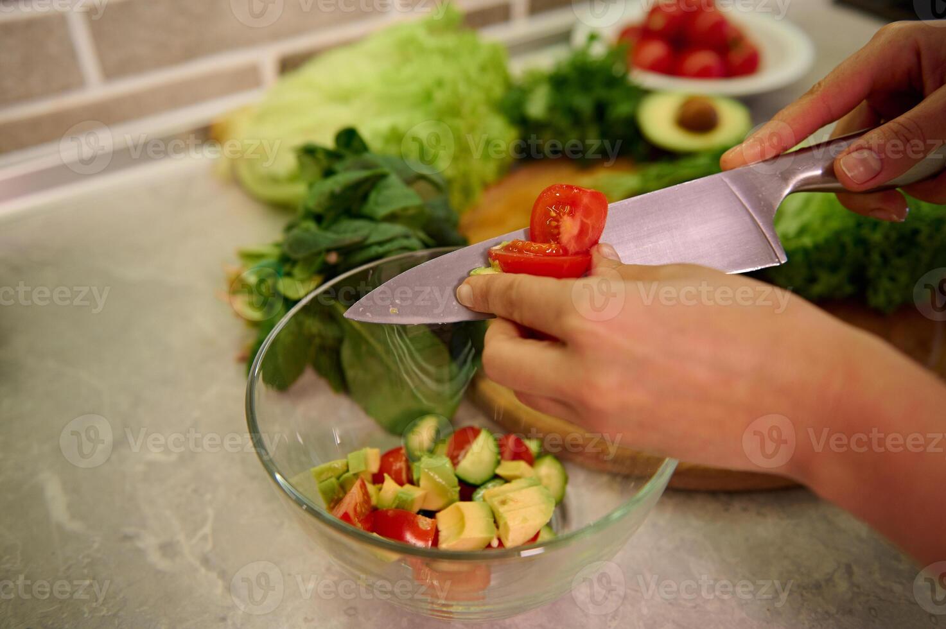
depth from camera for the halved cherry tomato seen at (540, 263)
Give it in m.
0.411 metres

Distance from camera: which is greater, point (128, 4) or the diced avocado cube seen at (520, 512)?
point (128, 4)

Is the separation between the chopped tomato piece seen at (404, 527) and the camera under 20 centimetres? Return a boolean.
false

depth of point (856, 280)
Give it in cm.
59.9 centimetres

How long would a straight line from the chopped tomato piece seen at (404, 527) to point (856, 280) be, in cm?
34.0 centimetres

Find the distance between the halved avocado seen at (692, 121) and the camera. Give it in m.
0.718 metres

